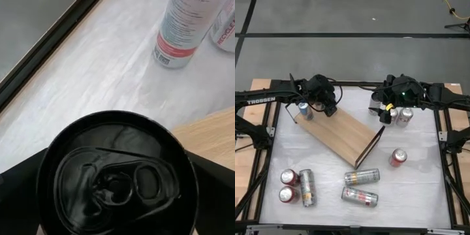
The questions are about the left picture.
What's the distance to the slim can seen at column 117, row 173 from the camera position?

That's 6.9 centimeters.

